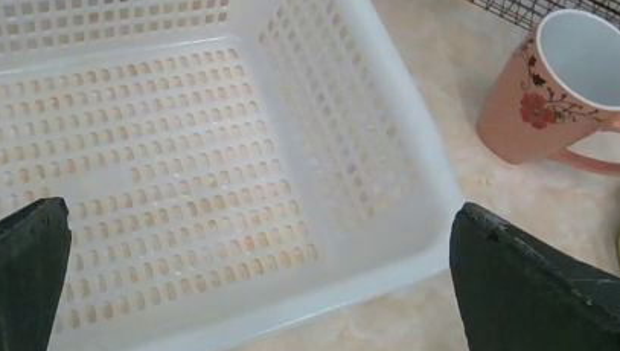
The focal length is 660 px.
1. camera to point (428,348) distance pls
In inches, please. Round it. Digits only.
17
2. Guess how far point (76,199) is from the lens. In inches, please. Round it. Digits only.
16
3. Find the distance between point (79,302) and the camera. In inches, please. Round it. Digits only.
15
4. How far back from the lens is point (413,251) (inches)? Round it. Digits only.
14
